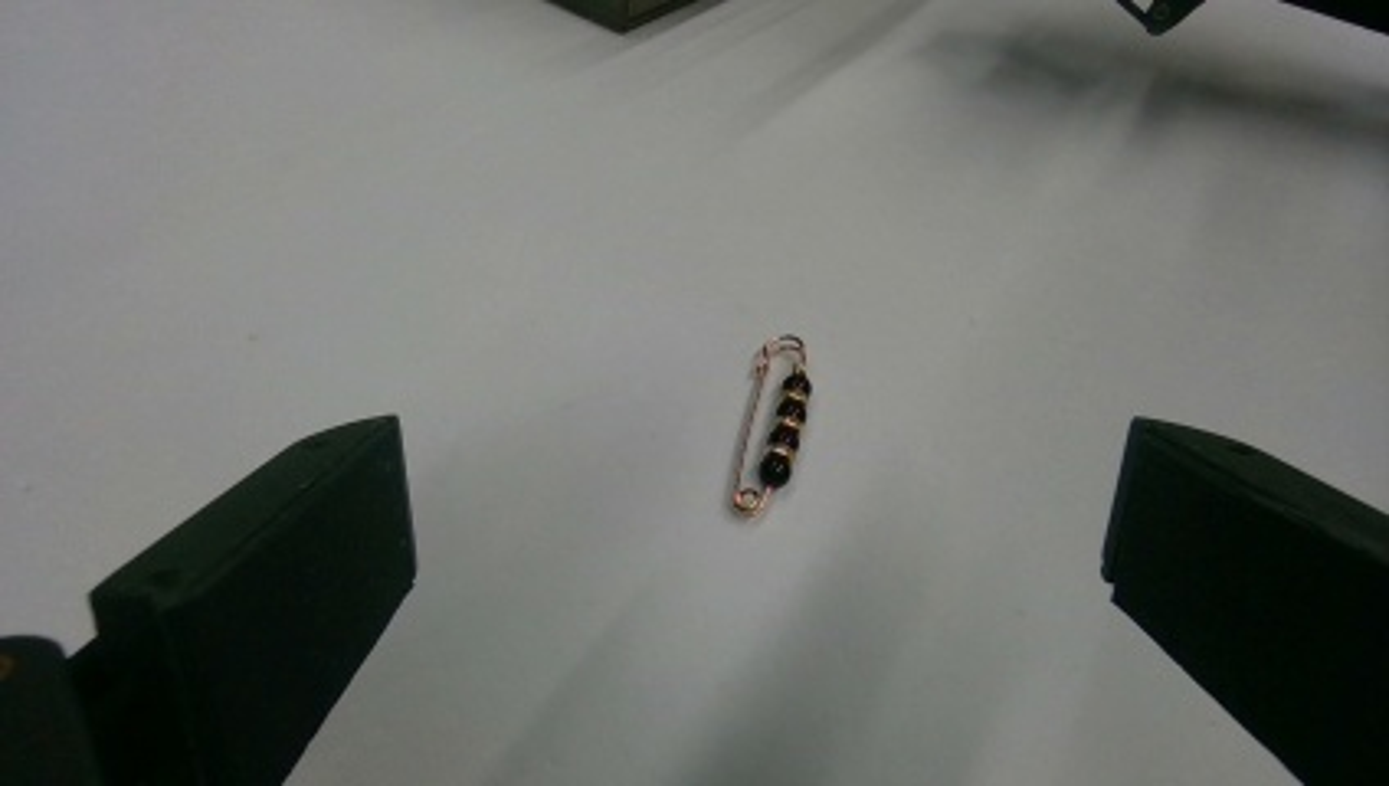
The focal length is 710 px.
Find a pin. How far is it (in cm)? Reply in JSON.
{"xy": [784, 440], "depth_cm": 17.0}
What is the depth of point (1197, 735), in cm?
14.3
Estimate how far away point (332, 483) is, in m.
0.074
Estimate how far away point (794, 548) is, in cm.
15.8
